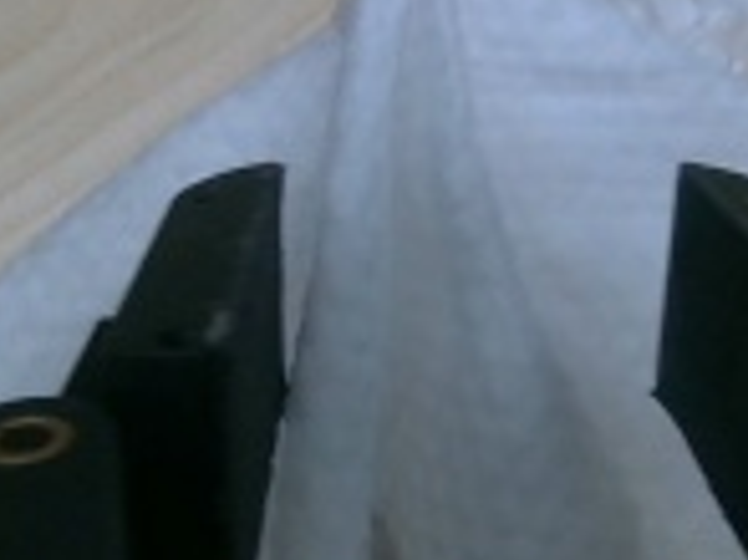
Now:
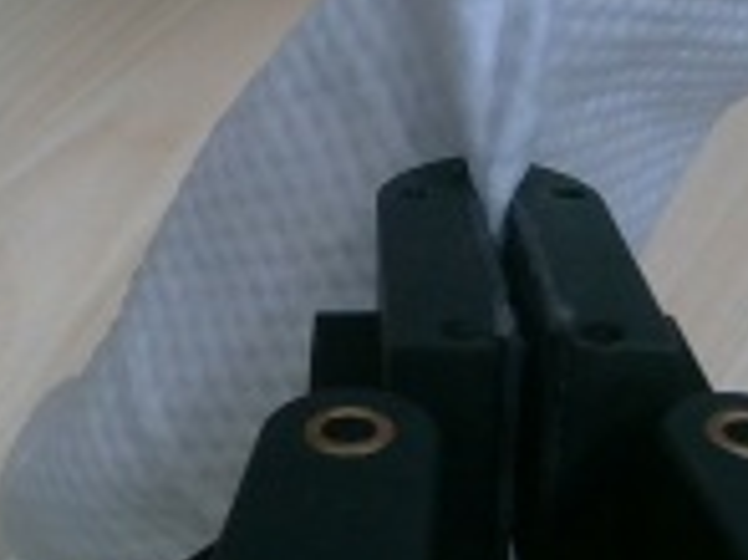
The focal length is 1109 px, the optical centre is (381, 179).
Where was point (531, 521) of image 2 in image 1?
on the gripper
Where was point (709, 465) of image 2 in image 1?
on the gripper
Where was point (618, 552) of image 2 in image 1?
on the gripper
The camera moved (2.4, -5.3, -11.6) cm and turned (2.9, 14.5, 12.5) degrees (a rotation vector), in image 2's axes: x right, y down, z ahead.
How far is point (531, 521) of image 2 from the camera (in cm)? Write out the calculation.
Same point in image 1: it moves with the camera, so can't triangulate
Depth by eye ≈ 8.3 cm
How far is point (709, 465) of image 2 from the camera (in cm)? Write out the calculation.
Same point in image 1: it moves with the camera, so can't triangulate
Depth by eye ≈ 6.7 cm
